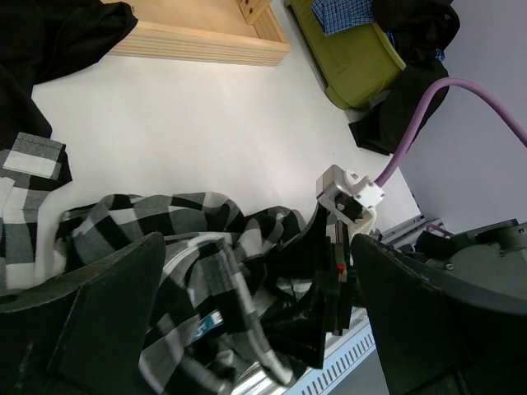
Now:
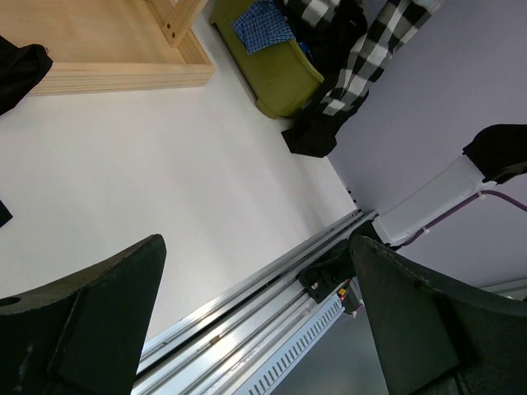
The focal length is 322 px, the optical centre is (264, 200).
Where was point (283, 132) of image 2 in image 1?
[350, 124]
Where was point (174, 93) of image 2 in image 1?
[247, 69]
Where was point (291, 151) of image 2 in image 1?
[358, 145]
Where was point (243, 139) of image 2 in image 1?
[310, 125]
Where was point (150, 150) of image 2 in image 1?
[219, 122]
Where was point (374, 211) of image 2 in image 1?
[438, 219]
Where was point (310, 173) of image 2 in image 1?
[375, 169]
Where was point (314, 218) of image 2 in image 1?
[376, 217]
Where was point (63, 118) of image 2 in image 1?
[140, 79]
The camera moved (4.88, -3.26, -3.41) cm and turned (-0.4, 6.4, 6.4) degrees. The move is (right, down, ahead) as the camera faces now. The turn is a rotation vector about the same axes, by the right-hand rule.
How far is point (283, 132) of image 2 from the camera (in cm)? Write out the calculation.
In image 1: (350, 124)
Lens distortion: small
Corrected for the turn = (350, 124) rotated by (0.4, -6.4, -6.4) degrees = (304, 116)
Parallax in x = 304 - 283 = 21 px
Pixels from centre = 304 - 264 = 40 px
Depth = (focal length · move right - pixels from centre · move ahead) / parallax = (322 · 4.88 - 40 · (-3.41)) / 21 = (1571.36 - (-136.4)) / 21 = 1707.76 / 21 = 81.3 cm
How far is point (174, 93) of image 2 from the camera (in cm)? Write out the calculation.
In image 1: (247, 69)
Lens distortion: small
Corrected for the turn = (247, 69) rotated by (0.4, -6.4, -6.4) degrees = (196, 69)
Parallax in y = 69 - 93 = -24 px
Pixels from centre = 69 - 200 = -131 px
Depth = (focal length · move down - pixels from centre · move ahead) / parallax = (322 · (-3.26) - (-131) · (-3.41)) / (-24) = (-1049.72 - 446.71) / (-24) = -1496.43 / (-24) = 62.4 cm
